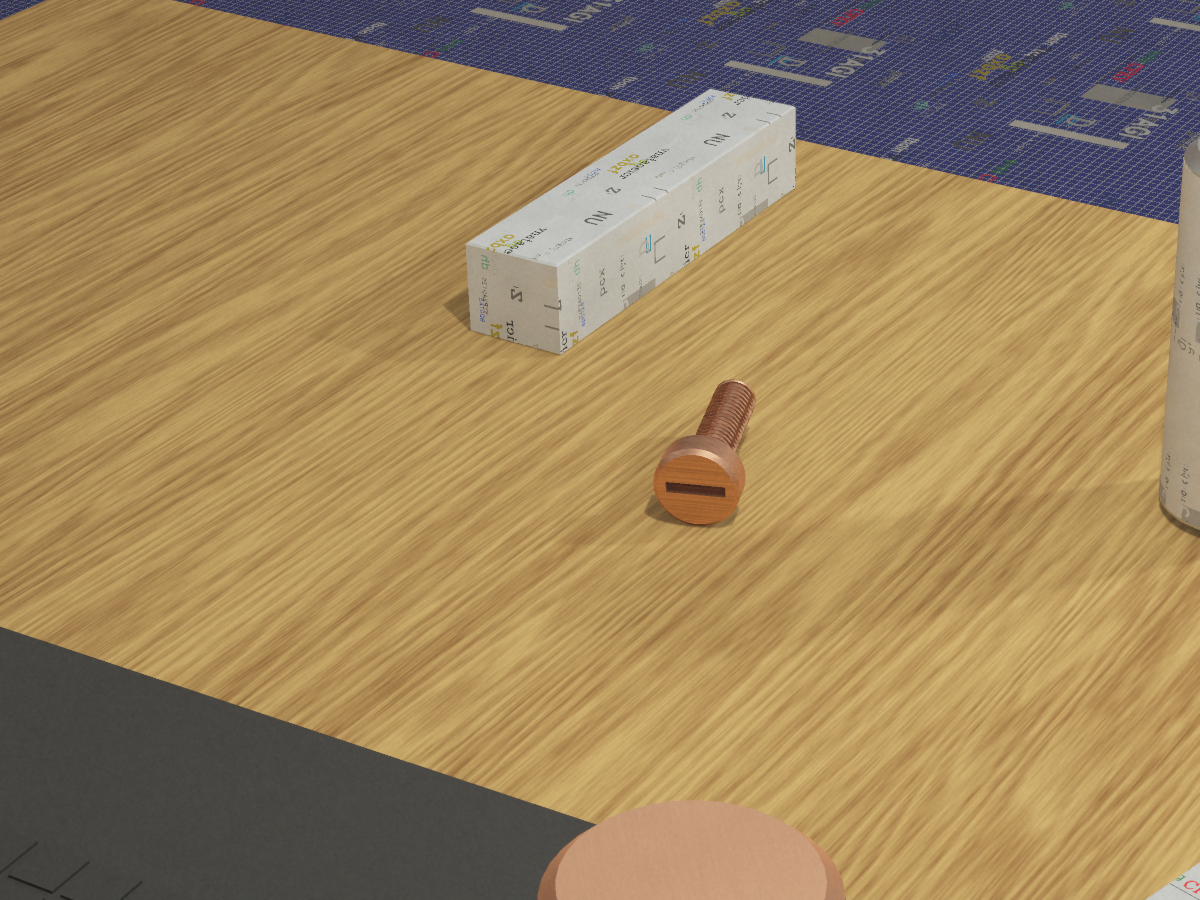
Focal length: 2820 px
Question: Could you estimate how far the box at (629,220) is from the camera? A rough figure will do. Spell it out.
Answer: One hundred eleven centimetres

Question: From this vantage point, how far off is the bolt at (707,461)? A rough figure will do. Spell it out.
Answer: Ninety-six centimetres

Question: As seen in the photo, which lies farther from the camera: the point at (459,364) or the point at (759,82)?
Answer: The point at (759,82)

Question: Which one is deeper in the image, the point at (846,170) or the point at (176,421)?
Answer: The point at (846,170)

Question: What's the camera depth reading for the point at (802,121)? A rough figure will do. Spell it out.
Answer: Three hundred six centimetres

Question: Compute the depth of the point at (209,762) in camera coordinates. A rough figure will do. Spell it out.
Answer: Eighty-four centimetres

